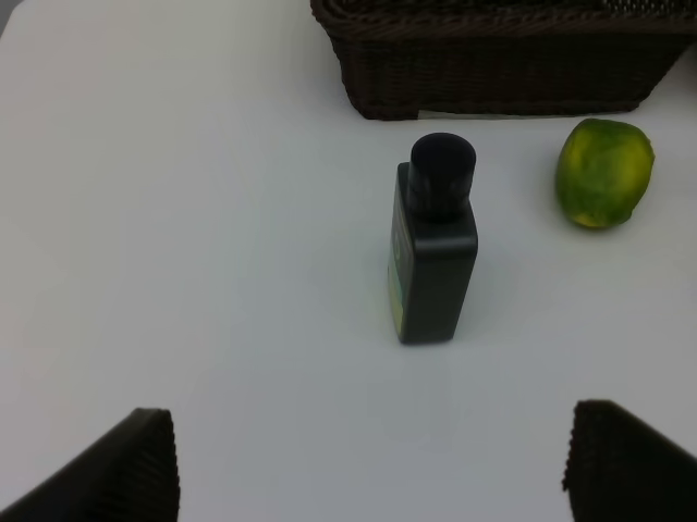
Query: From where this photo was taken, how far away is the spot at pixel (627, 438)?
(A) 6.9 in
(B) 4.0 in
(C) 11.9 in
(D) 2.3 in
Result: (B)
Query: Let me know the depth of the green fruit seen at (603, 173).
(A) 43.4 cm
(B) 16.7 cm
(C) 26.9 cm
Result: (A)
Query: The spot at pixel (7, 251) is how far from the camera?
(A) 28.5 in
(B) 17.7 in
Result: (B)
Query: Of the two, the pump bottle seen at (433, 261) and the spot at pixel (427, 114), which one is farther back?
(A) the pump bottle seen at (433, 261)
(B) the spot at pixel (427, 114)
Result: (B)
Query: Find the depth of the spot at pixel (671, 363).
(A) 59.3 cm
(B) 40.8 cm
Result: (B)
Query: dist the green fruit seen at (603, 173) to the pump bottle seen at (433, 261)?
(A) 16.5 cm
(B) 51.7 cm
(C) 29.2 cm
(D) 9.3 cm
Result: (A)
